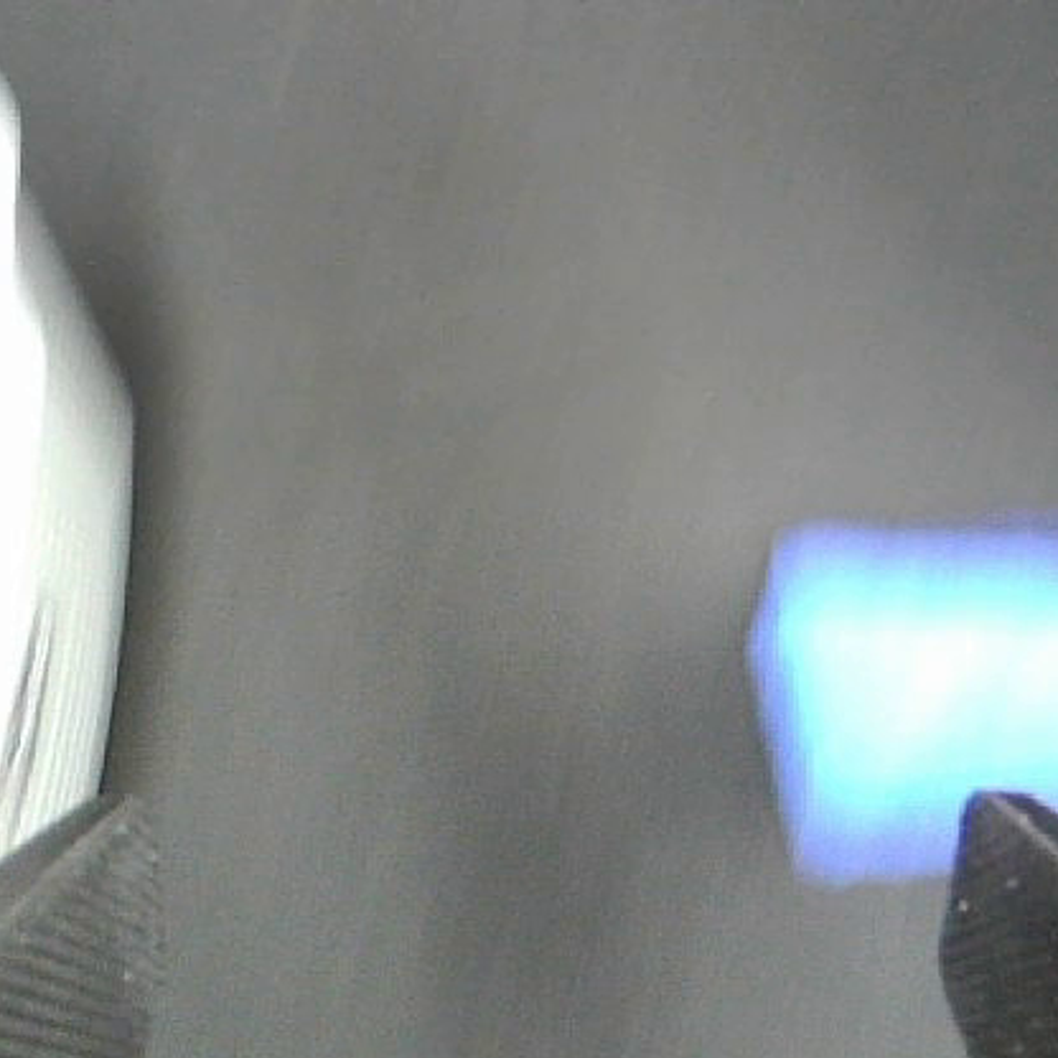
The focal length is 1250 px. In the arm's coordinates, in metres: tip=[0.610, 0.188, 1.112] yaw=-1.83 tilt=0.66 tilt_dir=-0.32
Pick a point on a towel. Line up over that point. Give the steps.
Towel: at (1016, 695)
Where the gripper would land: (479, 921)
Error right in the picture ≈ 0.215 m
Error up in the picture ≈ 0.091 m
Picture right, in the arm's axes = (cos(yaw), sin(yaw)) = (cos(-1.83), sin(-1.83)) = (-0.256, -0.967)
Picture up, in the arm's axes = (-sin(yaw), cos(yaw)) = (0.967, -0.256)
Move = error right × picture right + error up × picture up = 0.215 × (-0.256, -0.967) + 0.091 × (0.967, -0.256) = (0.033, -0.231) m
Goal = tip + move = (0.610, 0.188) + (0.033, -0.231) = (0.643, -0.043) m
Distance to move = √(0.033² + (-0.231)²) = 0.233 m
Lined up before the move (within 0.02 m)? 0.233 ≥ 0.02, so no
